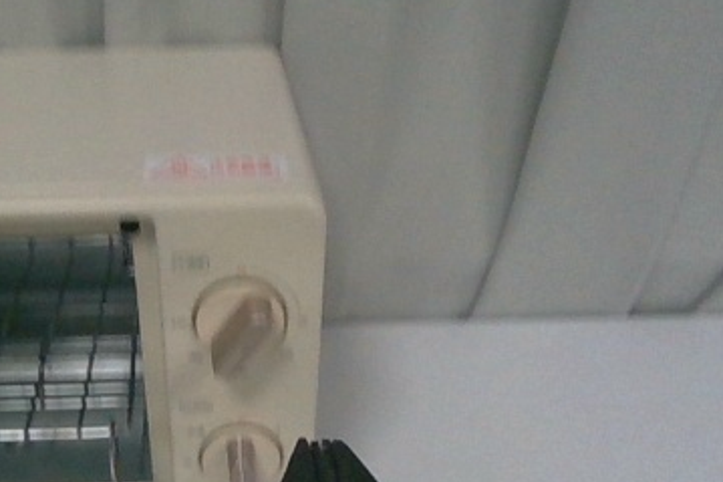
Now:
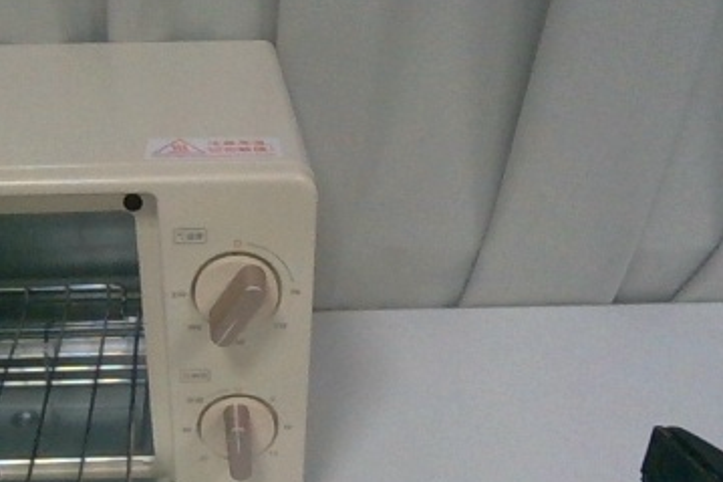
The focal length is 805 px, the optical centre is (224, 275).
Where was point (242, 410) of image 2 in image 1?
[246, 444]
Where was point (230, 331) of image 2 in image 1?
[234, 363]
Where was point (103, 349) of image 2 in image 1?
[98, 367]
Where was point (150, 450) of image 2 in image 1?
[148, 478]
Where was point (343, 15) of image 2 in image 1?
[351, 20]
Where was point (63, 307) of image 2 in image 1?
[59, 323]
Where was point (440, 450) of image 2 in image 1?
[451, 474]
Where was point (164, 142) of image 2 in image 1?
[163, 160]
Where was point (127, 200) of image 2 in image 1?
[124, 224]
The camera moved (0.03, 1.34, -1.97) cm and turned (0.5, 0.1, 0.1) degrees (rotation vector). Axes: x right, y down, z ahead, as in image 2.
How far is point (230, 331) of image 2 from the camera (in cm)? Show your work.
Match in image 1: (234, 363)
Lens distortion: small
With the camera's turn undone = (234, 363) rotated by (-0.5, -0.1, -0.1) degrees = (233, 370)
Shift in y = 370 - 331 = 39 px
Pixels from centre = 370 - 275 = 95 px
Depth = (focal length * move down - pixels from centre * move ahead) / shift = (805 * 1.34 - 95 * (-1.97)) / 39 = (1078.7 - (-187.15)) / 39 = 1265.85 / 39 = 32.5 cm
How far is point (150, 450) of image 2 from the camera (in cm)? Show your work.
Match in image 1: (148, 478)
Lens distortion: small
With the camera's turn undone = (148, 478) rotated by (-0.5, -0.1, -0.1) degrees = (147, 486)
Shift in y = 486 - 450 = 36 px
Pixels from centre = 486 - 275 = 211 px
Depth = (focal length * move down - pixels from centre * move ahead) / shift = (805 * 1.34 - 211 * (-1.97)) / 36 = (1078.7 - (-415.67)) / 36 = 1494.37 / 36 = 41.5 cm
